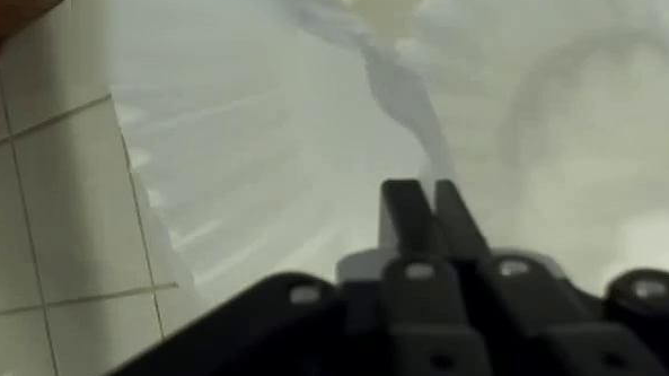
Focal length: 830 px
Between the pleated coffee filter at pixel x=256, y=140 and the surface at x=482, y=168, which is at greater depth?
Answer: The surface at x=482, y=168.
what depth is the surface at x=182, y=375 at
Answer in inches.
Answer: Approximately 4.1 inches.
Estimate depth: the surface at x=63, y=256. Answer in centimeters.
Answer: Approximately 52.5 centimeters.
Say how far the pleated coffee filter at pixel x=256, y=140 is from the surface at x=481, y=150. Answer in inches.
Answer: Approximately 5.1 inches.
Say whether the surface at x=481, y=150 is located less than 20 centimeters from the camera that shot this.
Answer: No.
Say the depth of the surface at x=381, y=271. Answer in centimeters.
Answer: Approximately 13.2 centimeters.
